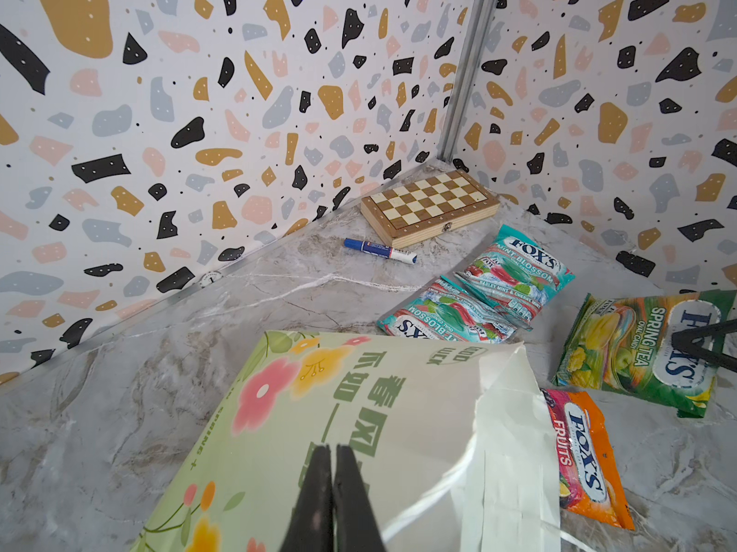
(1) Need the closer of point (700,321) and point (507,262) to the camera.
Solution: Point (700,321).
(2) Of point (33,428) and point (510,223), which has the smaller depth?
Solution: Point (33,428).
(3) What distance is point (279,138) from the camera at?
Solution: 18.9 inches.
